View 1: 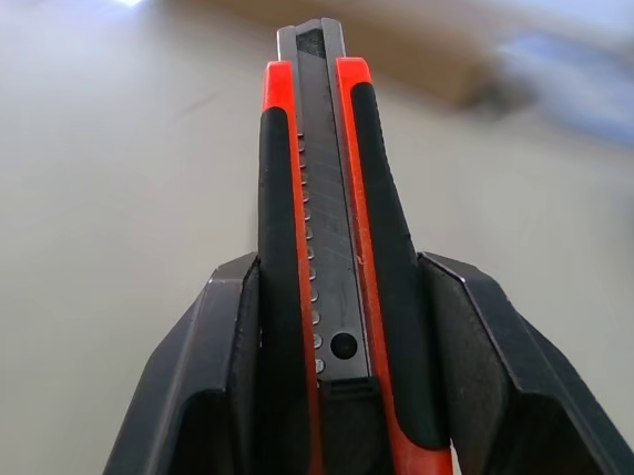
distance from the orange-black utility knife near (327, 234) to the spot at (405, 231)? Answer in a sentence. The orange-black utility knife near (327, 234) and the spot at (405, 231) sit about 16 mm from each other.
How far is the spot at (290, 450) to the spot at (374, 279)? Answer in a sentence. The distance of the spot at (290, 450) from the spot at (374, 279) is about 34 mm.
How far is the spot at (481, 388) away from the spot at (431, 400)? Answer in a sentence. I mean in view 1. The spot at (481, 388) and the spot at (431, 400) are 12 mm apart.
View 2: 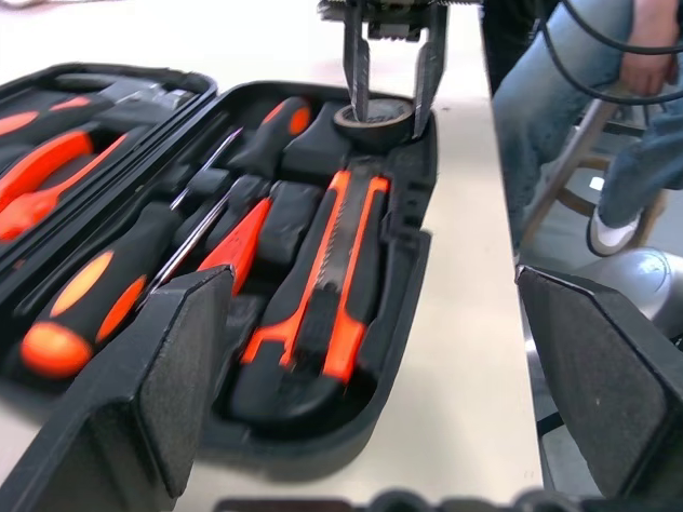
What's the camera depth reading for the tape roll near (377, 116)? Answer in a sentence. The z-distance from the camera to the tape roll near (377, 116) is 260 mm.
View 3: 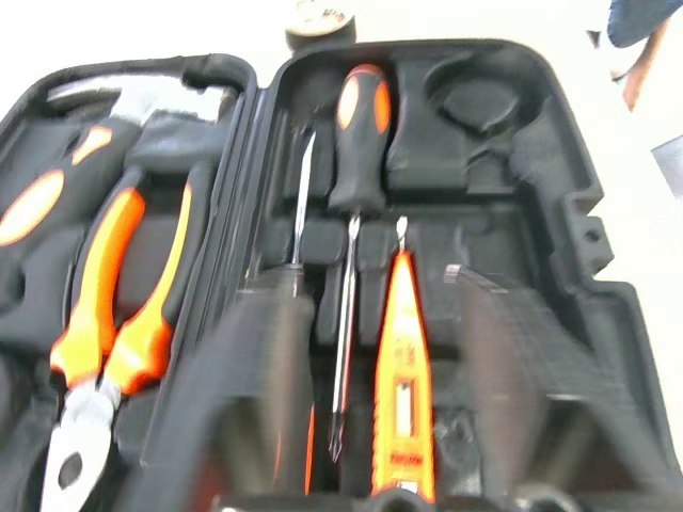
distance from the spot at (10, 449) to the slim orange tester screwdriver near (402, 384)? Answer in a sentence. Taking depth into account, the spot at (10, 449) and the slim orange tester screwdriver near (402, 384) are 141 mm apart.
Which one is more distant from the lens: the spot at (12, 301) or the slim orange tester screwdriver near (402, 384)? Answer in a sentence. From the camera's viewpoint, the farther of the spot at (12, 301) and the slim orange tester screwdriver near (402, 384) is the spot at (12, 301).
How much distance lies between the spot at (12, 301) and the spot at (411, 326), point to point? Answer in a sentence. The distance of the spot at (12, 301) from the spot at (411, 326) is about 167 mm.
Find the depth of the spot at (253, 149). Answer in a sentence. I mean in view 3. In camera coordinates, the spot at (253, 149) has a depth of 198 mm.
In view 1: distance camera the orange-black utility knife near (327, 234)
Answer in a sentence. Looking through the camera, the orange-black utility knife near (327, 234) is about 92 mm away.
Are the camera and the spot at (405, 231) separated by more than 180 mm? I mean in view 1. No.
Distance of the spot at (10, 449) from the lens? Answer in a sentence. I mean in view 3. From the lens, the spot at (10, 449) is about 148 mm away.
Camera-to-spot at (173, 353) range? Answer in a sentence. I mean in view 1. The z-distance from the camera to the spot at (173, 353) is 62 mm.
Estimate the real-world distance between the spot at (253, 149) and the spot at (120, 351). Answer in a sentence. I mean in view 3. The vector from the spot at (253, 149) to the spot at (120, 351) has a length of 104 mm.
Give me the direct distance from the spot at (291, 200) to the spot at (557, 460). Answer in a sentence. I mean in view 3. The distance from the spot at (291, 200) to the spot at (557, 460) is 145 mm.
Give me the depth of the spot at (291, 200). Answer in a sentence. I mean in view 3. The spot at (291, 200) lies at roughly 197 mm from the camera.
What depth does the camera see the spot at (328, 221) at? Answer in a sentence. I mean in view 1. Measured from the camera, the spot at (328, 221) is 93 mm away.
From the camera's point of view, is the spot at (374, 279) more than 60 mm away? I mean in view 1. Yes.
